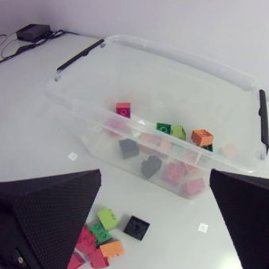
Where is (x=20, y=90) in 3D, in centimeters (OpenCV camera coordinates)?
(-38.1, -13.7, 48.7)

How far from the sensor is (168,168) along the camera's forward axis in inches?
8.93

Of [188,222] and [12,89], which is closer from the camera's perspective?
[188,222]

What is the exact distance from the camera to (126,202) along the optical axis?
0.295 m

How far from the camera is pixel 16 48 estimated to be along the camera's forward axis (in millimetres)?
715

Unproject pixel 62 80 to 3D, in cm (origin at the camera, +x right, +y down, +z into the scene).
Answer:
(-10.5, -7.6, 23.5)

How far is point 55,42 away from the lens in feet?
2.314

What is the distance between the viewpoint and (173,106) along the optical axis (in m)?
0.345

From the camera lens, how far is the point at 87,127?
249 millimetres

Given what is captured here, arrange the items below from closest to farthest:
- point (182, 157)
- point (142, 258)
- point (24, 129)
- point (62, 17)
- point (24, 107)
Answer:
1. point (182, 157)
2. point (142, 258)
3. point (24, 129)
4. point (24, 107)
5. point (62, 17)

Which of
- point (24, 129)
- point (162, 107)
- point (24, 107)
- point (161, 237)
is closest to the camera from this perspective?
point (161, 237)

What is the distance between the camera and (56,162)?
34.1cm

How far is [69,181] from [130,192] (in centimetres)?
25.1

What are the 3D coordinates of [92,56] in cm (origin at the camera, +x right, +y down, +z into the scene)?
(-7.2, -12.6, 26.6)

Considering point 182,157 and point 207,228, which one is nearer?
point 182,157

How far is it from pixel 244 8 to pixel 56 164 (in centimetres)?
61.2

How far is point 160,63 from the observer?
29.9 cm

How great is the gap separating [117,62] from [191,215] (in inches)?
12.45

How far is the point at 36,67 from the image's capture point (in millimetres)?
565

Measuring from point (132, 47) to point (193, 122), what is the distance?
7.52 inches

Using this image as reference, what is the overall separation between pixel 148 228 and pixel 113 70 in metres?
0.298

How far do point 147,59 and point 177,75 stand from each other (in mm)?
64
